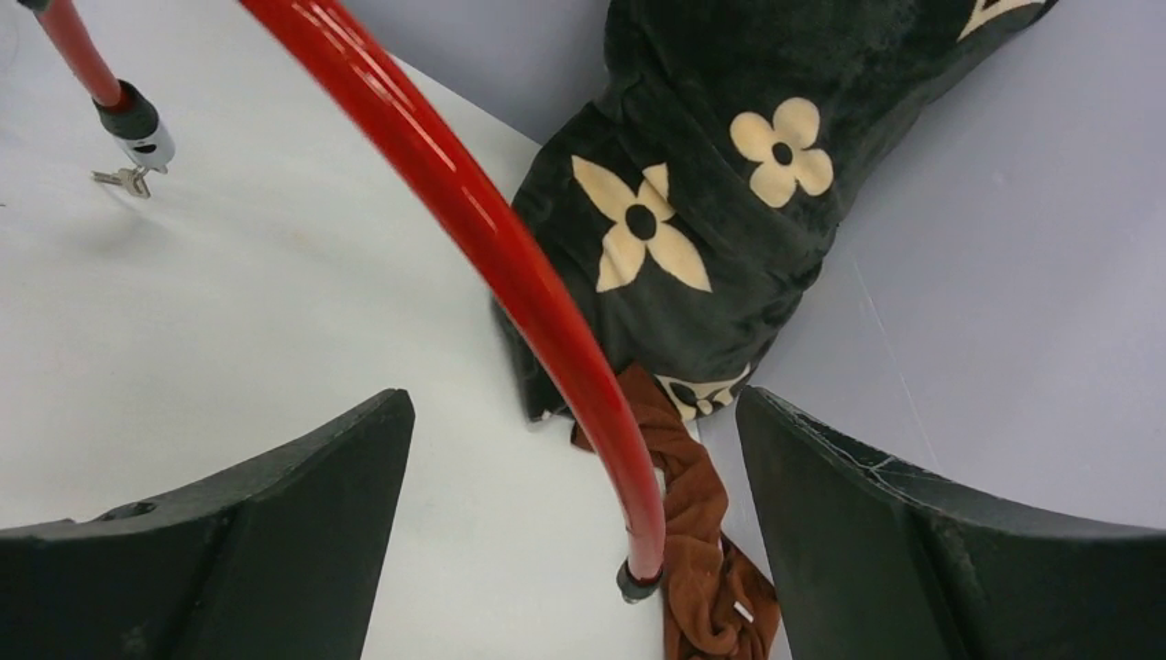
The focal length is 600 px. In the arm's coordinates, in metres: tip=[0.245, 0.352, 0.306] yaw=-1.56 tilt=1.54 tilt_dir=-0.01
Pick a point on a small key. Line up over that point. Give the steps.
Small key: pixel (127, 178)
Spot straight below the gripper: (200, 598)
Error right in the picture ≈ -0.132 m
Error up in the picture ≈ 0.236 m
Picture right, in the arm's axes = (cos(yaw), sin(yaw)) = (cos(-1.56), sin(-1.56)) = (0.011, -1.000)
Picture up, in the arm's axes = (-sin(yaw), cos(yaw)) = (1.000, 0.011)
Move = error right · picture right + error up · picture up = -0.132 · (0.011, -1.000) + 0.236 · (1.000, 0.011) = (0.235, 0.135) m
Goal = tip + move = (0.245, 0.352) + (0.235, 0.135) = (0.480, 0.487) m
Length of the move = √(0.235² + 0.135²) = 0.271 m
Lined up before the move (within 0.02 m)? 0.271 ≥ 0.02, so no
